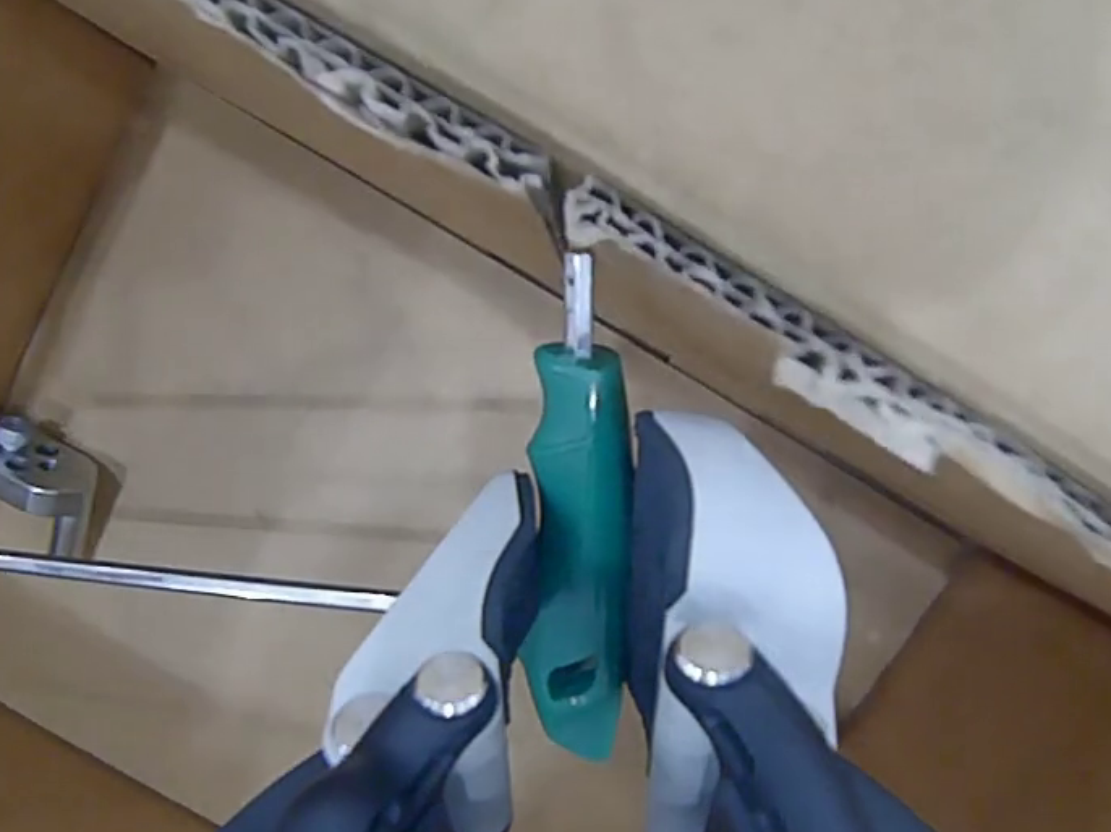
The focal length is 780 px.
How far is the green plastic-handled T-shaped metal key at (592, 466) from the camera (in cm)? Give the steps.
Actual size ≈ 1.6 cm
Endpoints: (530, 464), (631, 468)
Size in the image = √((631 - 530)² + (468 - 464)²) = 101 px
Depth = focal length × actual size / size in the image = 780 × 1.6 / 101 = 12.4 cm
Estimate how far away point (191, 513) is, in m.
0.250
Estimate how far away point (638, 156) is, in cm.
7.5
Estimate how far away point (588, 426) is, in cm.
11.4
